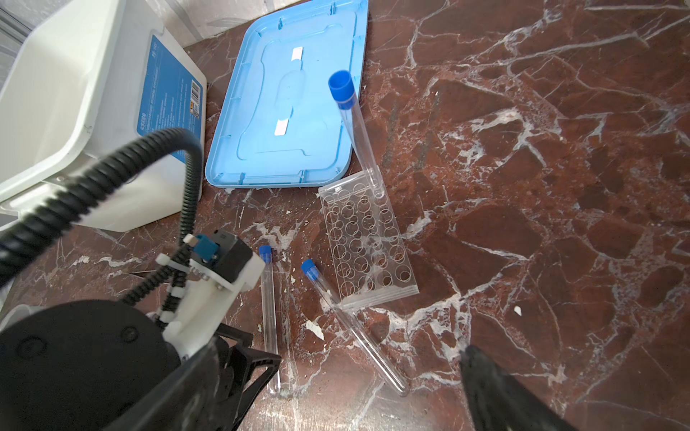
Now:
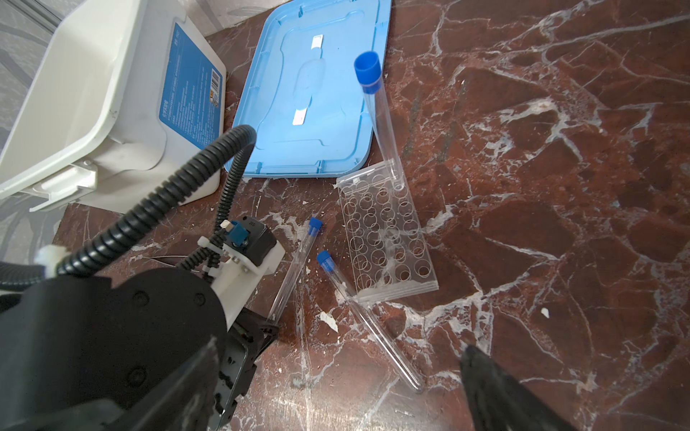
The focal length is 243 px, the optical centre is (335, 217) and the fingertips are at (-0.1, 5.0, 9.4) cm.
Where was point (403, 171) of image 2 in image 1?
[382, 179]
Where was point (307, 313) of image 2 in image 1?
[292, 323]
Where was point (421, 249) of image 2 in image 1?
[401, 255]
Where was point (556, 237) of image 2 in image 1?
[525, 238]
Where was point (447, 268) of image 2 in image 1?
[427, 271]
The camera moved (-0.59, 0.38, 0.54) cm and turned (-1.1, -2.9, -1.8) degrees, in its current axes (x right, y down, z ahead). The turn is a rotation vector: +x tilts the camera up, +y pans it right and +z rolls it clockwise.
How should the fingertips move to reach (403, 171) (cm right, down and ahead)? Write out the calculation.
Same point in image 1: (382, 179)
Lens distortion: small
Corrected for the turn = (382, 179) rotated by (1.1, 2.9, 1.8) degrees = (396, 175)
Parallax in x = 396 - 403 = -7 px, too small to triangulate
Estimated depth ~ 27.8 cm
Right of the camera ~ 7.7 cm
Down from the camera ~ -4.9 cm
From the fingertips = (right, down, depth) - fingertips = (7.7, -4.9, 27.8) - (-0.1, 5.0, 9.4) = (7.8, -9.9, 18.4) cm
Would the fingertips close on that exact spot? no
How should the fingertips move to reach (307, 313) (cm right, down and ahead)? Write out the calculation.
Same point in image 1: (292, 323)
Lens distortion: small
Corrected for the turn = (292, 323) rotated by (1.1, 2.9, 1.8) degrees = (302, 315)
Parallax in x = 302 - 307 = -5 px, too small to triangulate
Estimated depth ~ 28.7 cm
Right of the camera ~ -3.4 cm
Down from the camera ~ 10.7 cm
From the fingertips = (right, down, depth) - fingertips = (-3.4, 10.7, 28.7) - (-0.1, 5.0, 9.4) = (-3.3, 5.7, 19.3) cm
Would the fingertips close on that exact spot? no
